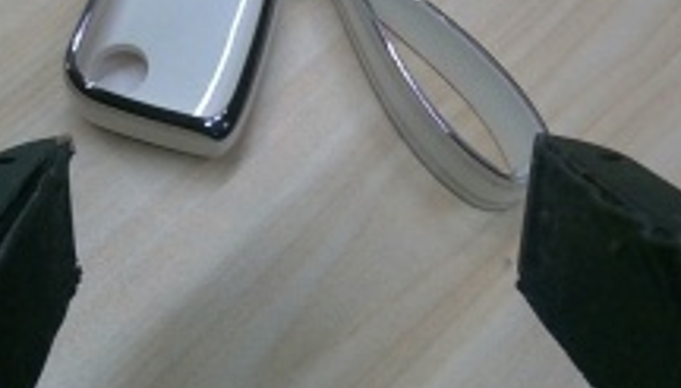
Prompt: Let me know the depth of point (345, 235).
(A) 15.0 cm (B) 30.5 cm
Response: A

Prompt: Which one's further back, point (26, 171) or point (64, 376)?
(A) point (26, 171) (B) point (64, 376)
Response: B

Prompt: How far away from the viewer does point (490, 96) sit?
(A) 16.4 cm (B) 68.0 cm (C) 33.4 cm
Response: A

